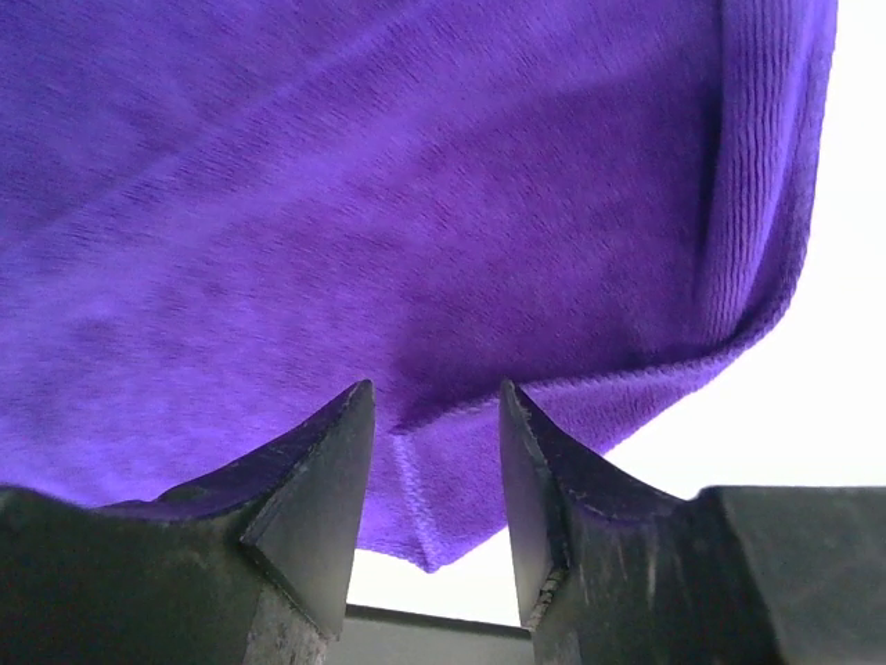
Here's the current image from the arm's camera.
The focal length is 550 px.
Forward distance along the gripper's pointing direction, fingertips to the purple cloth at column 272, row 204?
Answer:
Approximately 0.03 m.
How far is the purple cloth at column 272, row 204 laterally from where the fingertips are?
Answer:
0.04 m left or so.
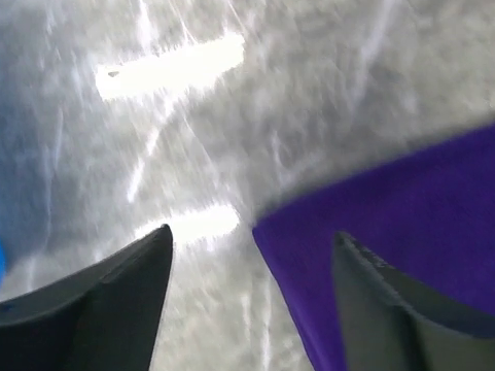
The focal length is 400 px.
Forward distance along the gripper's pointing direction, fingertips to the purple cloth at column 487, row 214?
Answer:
Approximately 0.05 m.
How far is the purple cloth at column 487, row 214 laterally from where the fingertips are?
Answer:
0.12 m right or so.
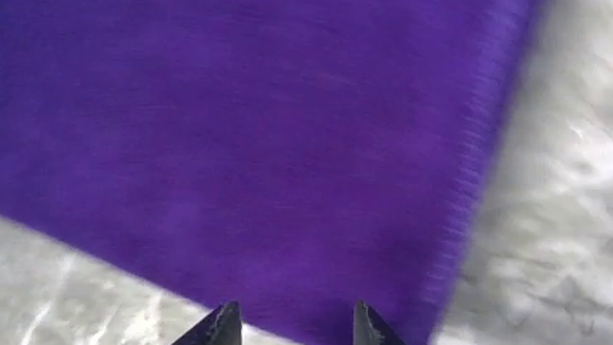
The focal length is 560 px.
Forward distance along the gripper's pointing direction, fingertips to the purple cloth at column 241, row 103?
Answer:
Approximately 0.08 m.
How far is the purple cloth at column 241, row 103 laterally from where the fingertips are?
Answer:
0.02 m left or so.
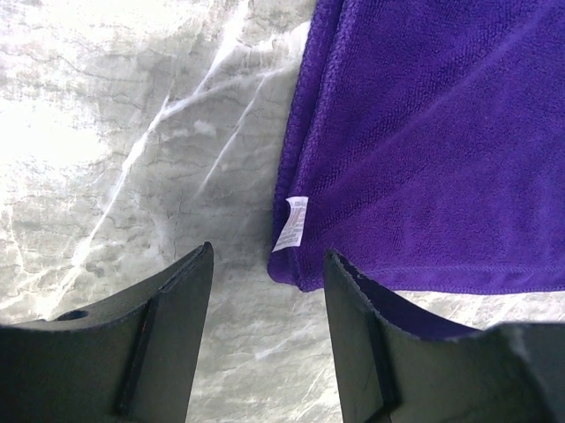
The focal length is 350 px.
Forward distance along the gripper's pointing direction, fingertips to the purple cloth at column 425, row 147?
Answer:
Approximately 0.05 m.
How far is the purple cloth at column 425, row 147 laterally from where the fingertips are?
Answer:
0.08 m right or so.
